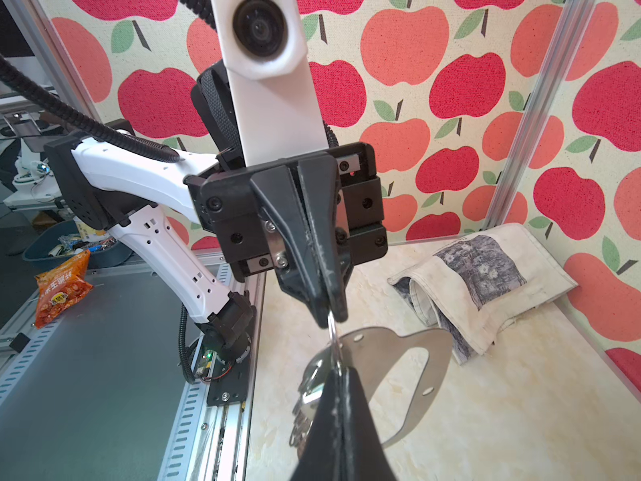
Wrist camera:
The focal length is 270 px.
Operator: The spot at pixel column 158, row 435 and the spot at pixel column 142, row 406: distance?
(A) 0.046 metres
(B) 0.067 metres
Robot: (B) 0.067 metres
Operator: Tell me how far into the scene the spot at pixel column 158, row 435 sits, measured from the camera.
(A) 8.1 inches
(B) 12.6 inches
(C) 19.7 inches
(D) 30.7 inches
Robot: (C) 19.7 inches
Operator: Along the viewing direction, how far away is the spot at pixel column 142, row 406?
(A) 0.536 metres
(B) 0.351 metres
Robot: (A) 0.536 metres
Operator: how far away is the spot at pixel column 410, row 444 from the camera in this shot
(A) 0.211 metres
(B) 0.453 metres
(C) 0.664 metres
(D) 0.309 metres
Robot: (B) 0.453 metres
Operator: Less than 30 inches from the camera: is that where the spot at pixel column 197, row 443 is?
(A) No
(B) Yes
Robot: (B) Yes
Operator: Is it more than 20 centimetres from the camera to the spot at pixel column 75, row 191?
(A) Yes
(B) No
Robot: (A) Yes
